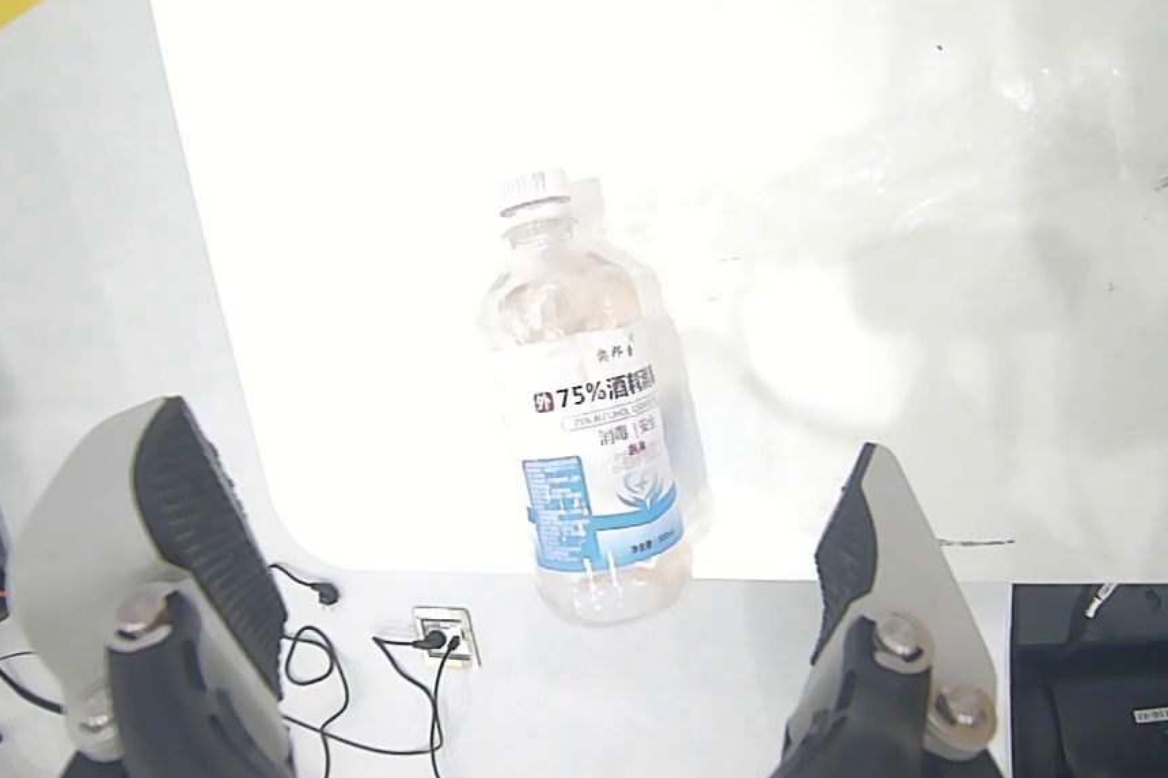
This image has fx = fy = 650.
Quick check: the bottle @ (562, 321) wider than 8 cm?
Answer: Nope.
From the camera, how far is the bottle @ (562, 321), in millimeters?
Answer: 243 mm.
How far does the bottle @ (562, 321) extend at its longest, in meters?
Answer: 0.175 m.
